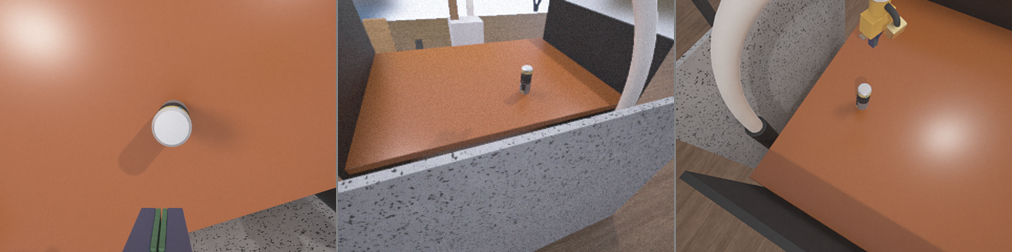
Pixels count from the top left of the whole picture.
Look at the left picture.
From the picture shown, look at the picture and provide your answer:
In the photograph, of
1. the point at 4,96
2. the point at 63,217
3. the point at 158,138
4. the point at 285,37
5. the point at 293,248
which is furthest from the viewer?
the point at 293,248

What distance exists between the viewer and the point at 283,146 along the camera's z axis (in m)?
0.453

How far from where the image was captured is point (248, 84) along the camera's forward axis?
0.435 metres

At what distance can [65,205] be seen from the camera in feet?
1.620

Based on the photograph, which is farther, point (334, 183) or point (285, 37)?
point (334, 183)

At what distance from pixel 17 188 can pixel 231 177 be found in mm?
423

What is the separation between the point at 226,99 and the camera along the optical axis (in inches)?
17.40

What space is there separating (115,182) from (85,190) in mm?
64

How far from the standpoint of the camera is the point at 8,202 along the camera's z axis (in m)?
0.498

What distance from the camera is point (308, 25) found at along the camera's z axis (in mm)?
414

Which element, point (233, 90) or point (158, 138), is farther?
point (233, 90)

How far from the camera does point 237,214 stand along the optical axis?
0.480 metres

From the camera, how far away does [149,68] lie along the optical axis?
1.438ft

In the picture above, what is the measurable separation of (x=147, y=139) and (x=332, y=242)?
0.619 m

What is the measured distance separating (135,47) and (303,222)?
2.501 ft

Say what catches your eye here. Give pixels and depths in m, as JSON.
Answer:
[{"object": "can", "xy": [172, 123], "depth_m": 0.318}]

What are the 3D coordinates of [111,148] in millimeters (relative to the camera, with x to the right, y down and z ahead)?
(-108, 42, 468)

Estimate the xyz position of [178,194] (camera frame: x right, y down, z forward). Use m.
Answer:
(0.021, 0.133, 0.479)
